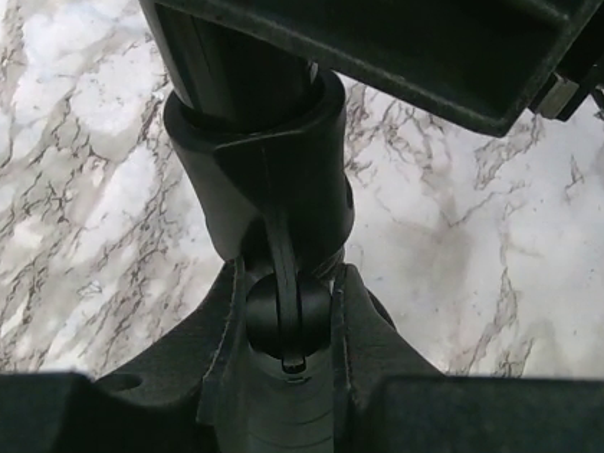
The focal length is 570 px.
Tell me the distance between the spot at pixel (177,69) and the spot at pixel (432,38).
A. 2 cm B. 5 cm C. 3 cm
B

depth of the spot at pixel (432,38)
A. 3 cm B. 6 cm C. 10 cm D. 4 cm
C

What's the z-distance of the spot at pixel (81,12) from the camera?
A. 93 cm B. 36 cm C. 151 cm D. 58 cm
B

